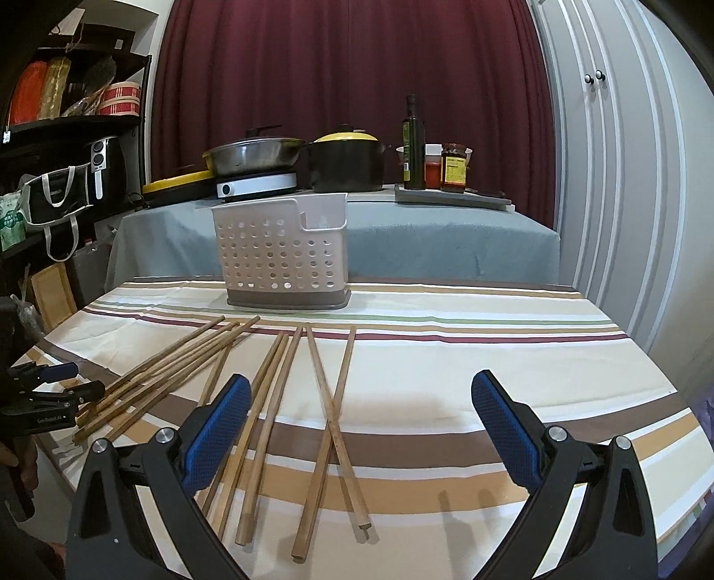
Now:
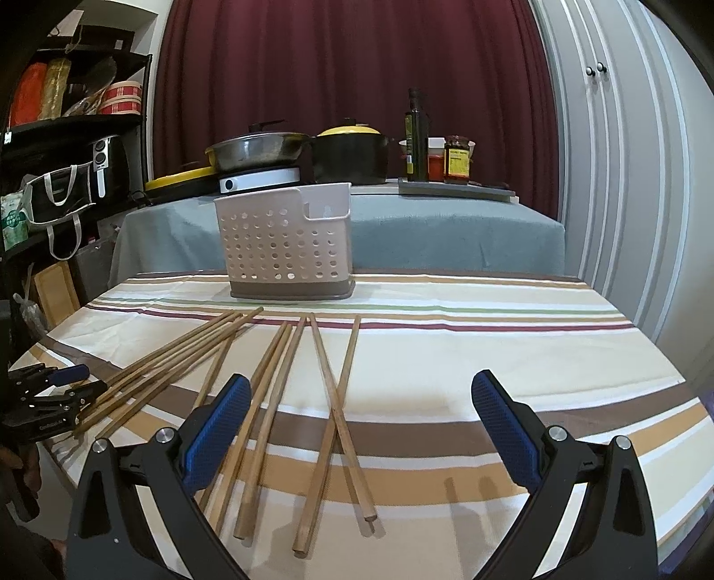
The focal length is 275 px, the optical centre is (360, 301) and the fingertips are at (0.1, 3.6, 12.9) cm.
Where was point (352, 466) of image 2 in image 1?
[347, 476]
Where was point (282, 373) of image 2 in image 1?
[279, 383]
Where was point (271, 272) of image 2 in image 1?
[268, 281]
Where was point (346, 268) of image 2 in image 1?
[341, 278]
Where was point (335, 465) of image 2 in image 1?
[331, 475]
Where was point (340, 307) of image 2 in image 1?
[336, 317]
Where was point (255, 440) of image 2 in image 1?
[254, 450]
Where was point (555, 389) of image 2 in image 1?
[546, 401]
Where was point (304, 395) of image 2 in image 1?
[300, 406]
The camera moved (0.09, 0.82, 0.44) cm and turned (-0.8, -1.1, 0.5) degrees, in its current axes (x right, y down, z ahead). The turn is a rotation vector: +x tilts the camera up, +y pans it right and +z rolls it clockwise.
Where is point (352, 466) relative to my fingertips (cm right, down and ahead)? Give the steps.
Match in image 1: (347, 476)
Lens distortion: too large to triangulate
Estimated depth ≈ 14.2 cm
Right of the camera ≈ -0.5 cm
Down from the camera ≈ 9.8 cm
Offset = (right, down, depth) - fingertips = (-0.5, 9.8, 14.2) - (0.1, 3.6, 12.9) = (-0.6, 6.2, 1.3) cm
Between the fingers? no
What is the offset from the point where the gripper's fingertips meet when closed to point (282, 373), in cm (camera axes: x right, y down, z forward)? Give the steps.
Match in image 1: (279, 383)
Lens distortion: small
With the camera's turn undone = (279, 383) rotated by (0.8, 1.1, -0.5) degrees = (286, 379)
Shift in y = 379 - 373 = 6 px, too small to triangulate
Estimated depth ≈ 21.9 cm
Right of the camera ≈ -6.5 cm
Down from the camera ≈ 6.0 cm
Offset = (right, down, depth) - fingertips = (-6.5, 6.0, 21.9) - (0.1, 3.6, 12.9) = (-6.6, 2.4, 9.0) cm
Between the fingers? no
